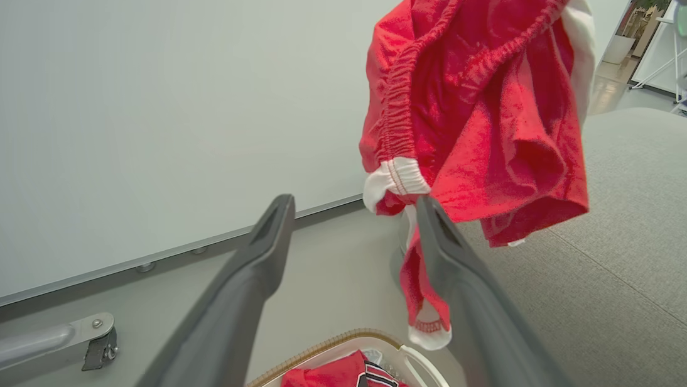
<question>Quick check: how far is the point at column 27, row 158 from the point at column 564, row 44?
A. 64.5 cm B. 117.8 cm</question>
<answer>A. 64.5 cm</answer>
<question>The point at column 405, row 47 and the point at column 304, row 83: which of them is farther from the lens?
A. the point at column 304, row 83 B. the point at column 405, row 47</question>
<answer>A. the point at column 304, row 83</answer>
<question>Of the two, the point at column 480, row 82 and the point at column 208, row 198, which is closest to the camera?
A. the point at column 480, row 82 B. the point at column 208, row 198</question>
<answer>A. the point at column 480, row 82</answer>
<question>depth from camera for the point at column 174, row 311
A. 61.7 cm B. 31.6 cm</question>
<answer>A. 61.7 cm</answer>
<question>Is it the case that the point at column 27, row 158 is closer to the camera than the point at column 564, row 44?
A. No B. Yes</question>
<answer>A. No</answer>
<question>In the actual world, the point at column 208, row 198 is how far from the point at column 304, row 83?
A. 57.9 cm B. 109.9 cm C. 30.5 cm D. 16.1 cm</question>
<answer>C. 30.5 cm</answer>
